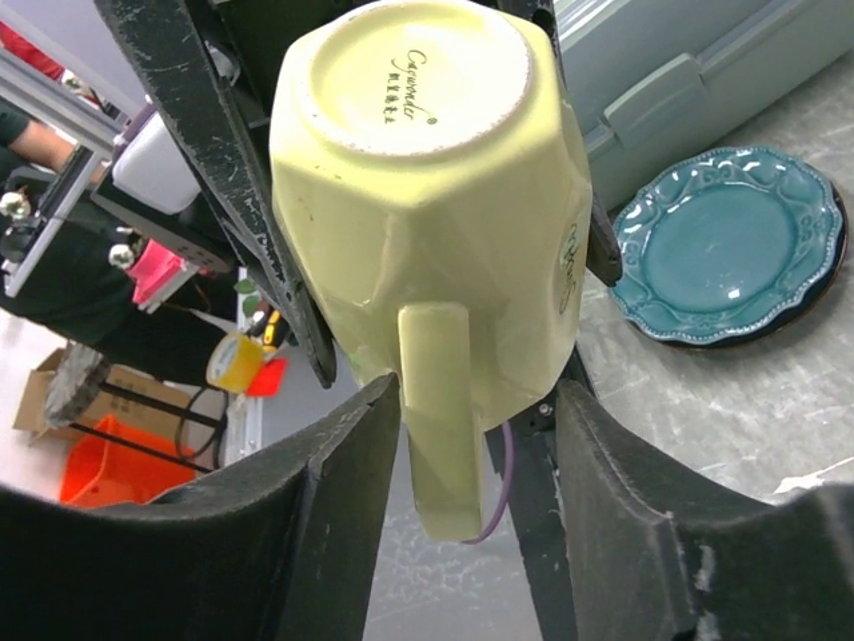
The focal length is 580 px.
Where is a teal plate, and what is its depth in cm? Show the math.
Pixel: (729, 230)
Opposite edges: (625, 313), (821, 176)
Span in the image = √((821 - 625)² + (313 - 176)²) = 239 px
Actual span ≈ 20.1 cm
Depth = focal length · actual span / span in the image = 580 · 20.1 / 239 = 48.8 cm
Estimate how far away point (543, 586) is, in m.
0.509
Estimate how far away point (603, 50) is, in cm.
51.3
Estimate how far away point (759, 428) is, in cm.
47.0
